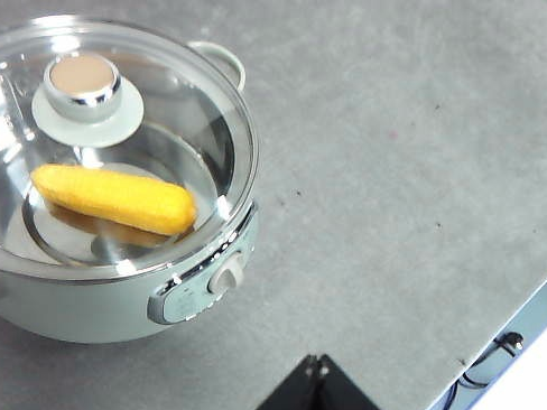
Prompt: If the camera swivels sideways, in which direction, right or left, is the lid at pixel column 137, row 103 lost before it is ever centred?
Response: Right

Prompt: Which side edge of the image, left or right, would the corn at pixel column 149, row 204 reach if pushed sideways along the longest route out?
Response: Right

Prompt: With the camera turning leftward, would whatever is at the centre of the current view leave the shot later or earlier than the lid?
Response: Earlier

